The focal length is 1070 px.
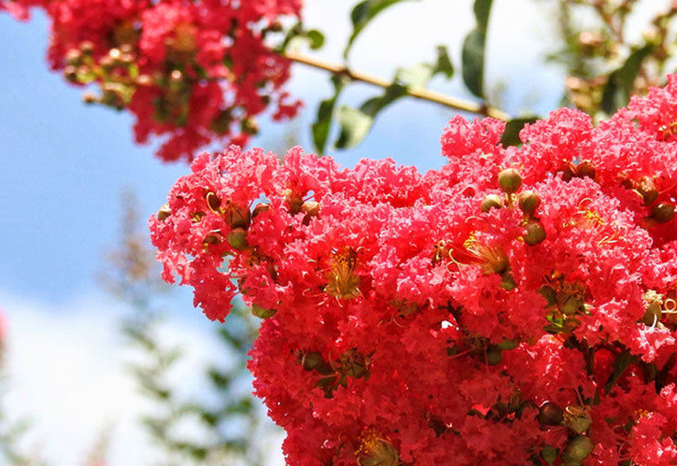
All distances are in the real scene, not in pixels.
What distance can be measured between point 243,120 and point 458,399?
5.31 ft

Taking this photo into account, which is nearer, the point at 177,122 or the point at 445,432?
the point at 445,432

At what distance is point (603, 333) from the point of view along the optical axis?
134 cm

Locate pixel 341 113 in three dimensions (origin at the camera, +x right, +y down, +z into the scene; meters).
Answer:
(0.01, -0.31, 2.77)

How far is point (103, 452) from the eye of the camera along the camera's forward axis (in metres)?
5.34

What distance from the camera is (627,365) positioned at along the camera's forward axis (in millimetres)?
1395

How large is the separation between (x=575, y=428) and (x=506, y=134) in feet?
2.62

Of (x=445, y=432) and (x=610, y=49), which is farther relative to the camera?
(x=610, y=49)

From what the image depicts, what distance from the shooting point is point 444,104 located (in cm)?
276

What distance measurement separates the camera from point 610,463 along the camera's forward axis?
135cm

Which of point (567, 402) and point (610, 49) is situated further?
point (610, 49)

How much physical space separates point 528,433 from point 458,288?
217mm

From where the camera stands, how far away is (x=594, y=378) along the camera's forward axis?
1.44 meters

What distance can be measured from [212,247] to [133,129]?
150 centimetres

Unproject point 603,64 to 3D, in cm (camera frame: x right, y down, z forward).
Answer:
(85, -54, 346)

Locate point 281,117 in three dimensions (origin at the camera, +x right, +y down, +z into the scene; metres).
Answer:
(-0.15, -0.31, 2.87)

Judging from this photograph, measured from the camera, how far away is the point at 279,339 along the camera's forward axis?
4.82ft

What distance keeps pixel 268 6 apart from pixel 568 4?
1.11 m

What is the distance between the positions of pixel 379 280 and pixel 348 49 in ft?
5.19

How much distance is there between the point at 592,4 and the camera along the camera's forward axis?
2.98m

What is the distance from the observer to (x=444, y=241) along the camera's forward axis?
137cm
